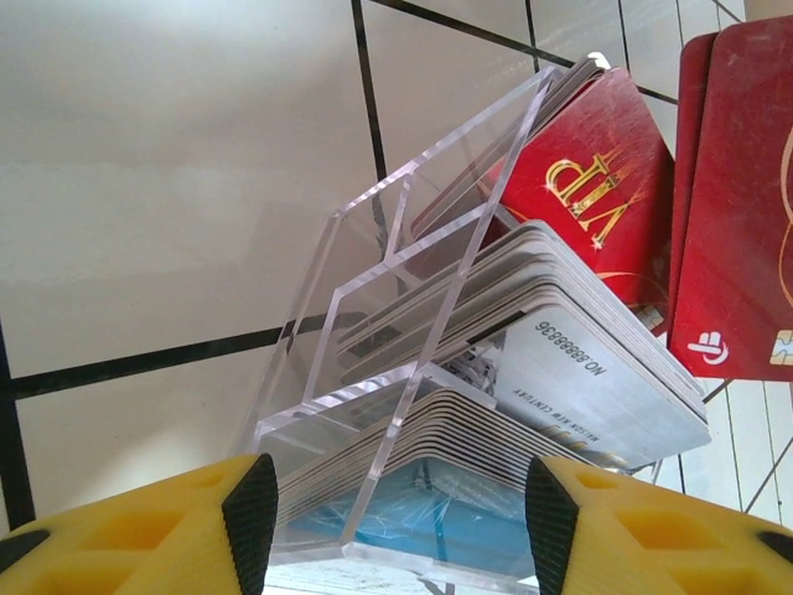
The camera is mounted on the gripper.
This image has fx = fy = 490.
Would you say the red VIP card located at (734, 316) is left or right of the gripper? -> That's right.
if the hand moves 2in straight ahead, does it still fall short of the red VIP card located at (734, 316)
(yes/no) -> No
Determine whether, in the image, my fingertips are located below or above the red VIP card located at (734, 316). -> The fingertips appear below the red VIP card located at (734, 316) in the image.
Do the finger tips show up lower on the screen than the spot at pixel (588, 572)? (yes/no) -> No.
